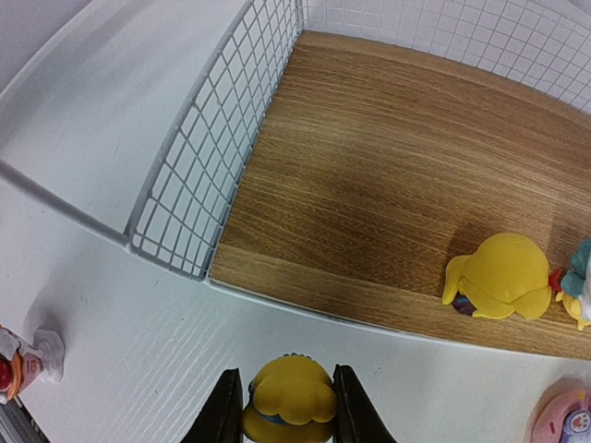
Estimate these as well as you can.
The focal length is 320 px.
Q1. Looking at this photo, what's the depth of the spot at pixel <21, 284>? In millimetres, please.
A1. 182

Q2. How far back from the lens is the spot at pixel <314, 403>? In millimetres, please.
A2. 77

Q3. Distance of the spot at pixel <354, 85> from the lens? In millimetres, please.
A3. 189

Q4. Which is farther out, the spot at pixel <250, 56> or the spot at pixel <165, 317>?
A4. spot at pixel <165, 317>

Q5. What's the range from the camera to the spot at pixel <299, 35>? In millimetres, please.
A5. 210

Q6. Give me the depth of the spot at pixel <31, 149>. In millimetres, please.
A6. 224

